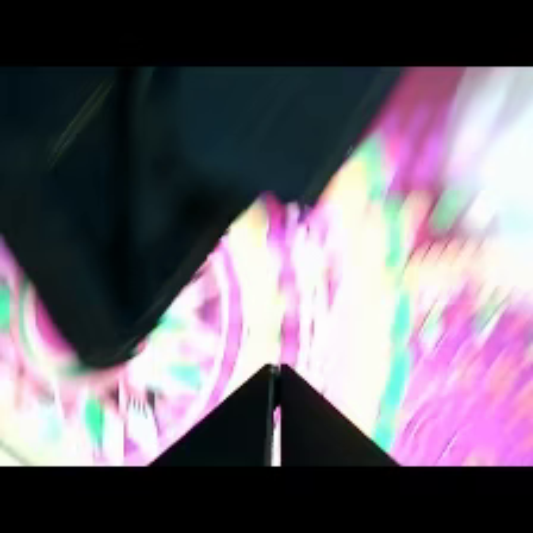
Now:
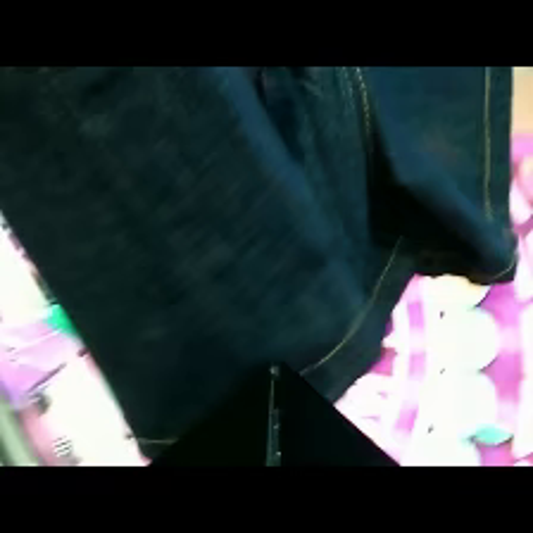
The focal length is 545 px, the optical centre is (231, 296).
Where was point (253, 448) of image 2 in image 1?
on the gripper
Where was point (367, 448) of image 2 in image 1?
on the gripper
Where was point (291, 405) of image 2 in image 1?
on the gripper
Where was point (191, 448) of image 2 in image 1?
on the gripper
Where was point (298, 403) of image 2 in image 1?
on the gripper
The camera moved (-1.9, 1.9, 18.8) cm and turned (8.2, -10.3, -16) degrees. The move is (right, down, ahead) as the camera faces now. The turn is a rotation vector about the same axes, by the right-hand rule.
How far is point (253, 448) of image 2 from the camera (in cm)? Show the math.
Match in image 1: it moves with the camera, so can't triangulate
Depth ≈ 11.2 cm
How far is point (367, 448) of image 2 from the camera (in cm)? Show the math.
Match in image 1: it moves with the camera, so can't triangulate
Depth ≈ 11.0 cm
